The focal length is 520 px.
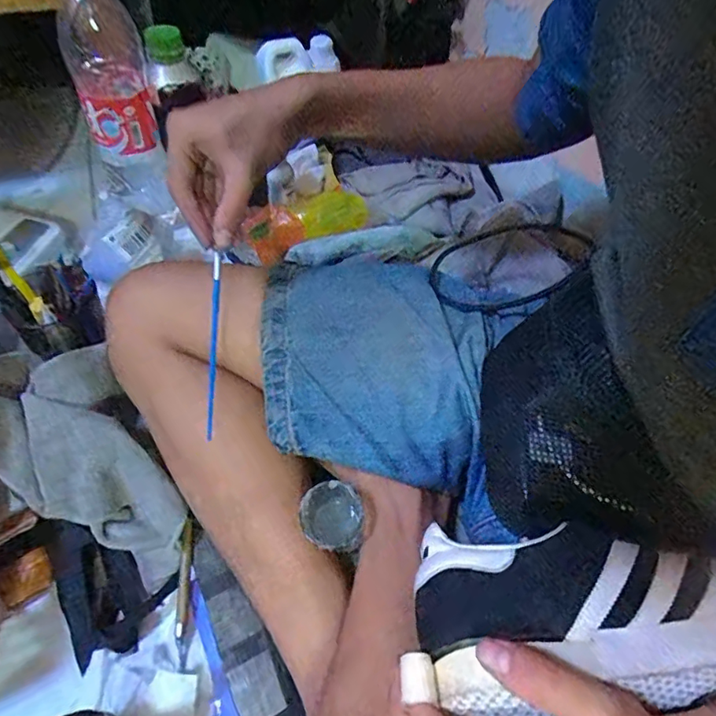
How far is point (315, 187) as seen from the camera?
0.81m

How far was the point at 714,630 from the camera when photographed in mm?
257

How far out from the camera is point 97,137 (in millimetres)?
642

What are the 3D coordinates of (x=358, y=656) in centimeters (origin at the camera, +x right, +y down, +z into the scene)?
(0.0, 19.9, 34.6)

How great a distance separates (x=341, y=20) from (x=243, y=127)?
1.926ft

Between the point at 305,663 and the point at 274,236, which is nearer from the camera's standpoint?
the point at 305,663

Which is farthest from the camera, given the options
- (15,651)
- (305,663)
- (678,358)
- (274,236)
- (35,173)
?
(35,173)

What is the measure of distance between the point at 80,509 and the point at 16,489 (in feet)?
0.20

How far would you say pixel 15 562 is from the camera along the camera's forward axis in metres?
0.46

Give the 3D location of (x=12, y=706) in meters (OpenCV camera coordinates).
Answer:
(-0.271, 0.274, 0.408)

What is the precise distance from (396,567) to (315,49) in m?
0.76

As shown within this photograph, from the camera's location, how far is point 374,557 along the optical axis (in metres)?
0.40

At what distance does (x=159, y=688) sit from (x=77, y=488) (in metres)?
0.18

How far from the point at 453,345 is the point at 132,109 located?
1.626ft

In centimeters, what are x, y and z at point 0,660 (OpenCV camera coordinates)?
(-29.3, 24.8, 42.6)

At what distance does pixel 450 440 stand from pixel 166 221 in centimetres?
56.9

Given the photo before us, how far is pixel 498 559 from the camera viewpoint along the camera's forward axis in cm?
27.7

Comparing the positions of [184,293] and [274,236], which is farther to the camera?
[274,236]

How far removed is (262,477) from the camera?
43.2 centimetres

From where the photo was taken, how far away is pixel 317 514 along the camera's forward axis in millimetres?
409

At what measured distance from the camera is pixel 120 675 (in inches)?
16.08

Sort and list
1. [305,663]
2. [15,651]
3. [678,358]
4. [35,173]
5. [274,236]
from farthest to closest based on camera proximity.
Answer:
[35,173] > [274,236] > [15,651] > [305,663] > [678,358]

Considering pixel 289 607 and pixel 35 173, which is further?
pixel 35 173
